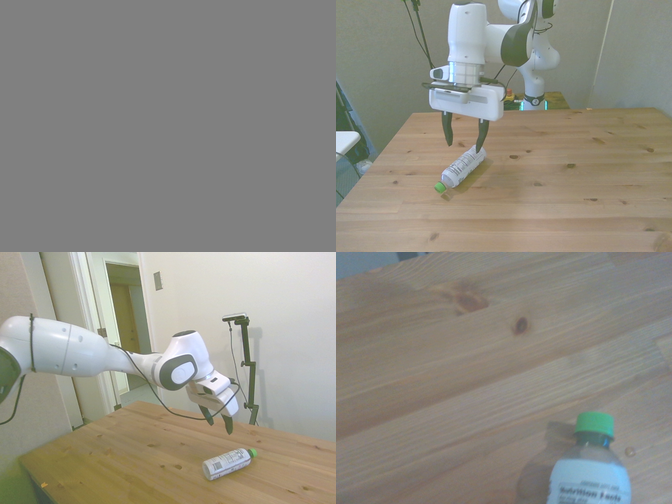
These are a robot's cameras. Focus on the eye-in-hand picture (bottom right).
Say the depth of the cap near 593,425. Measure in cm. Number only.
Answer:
26.1
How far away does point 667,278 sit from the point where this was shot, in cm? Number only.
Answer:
36.5
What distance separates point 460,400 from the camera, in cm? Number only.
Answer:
30.2
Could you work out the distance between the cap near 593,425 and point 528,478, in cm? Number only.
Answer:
7.4
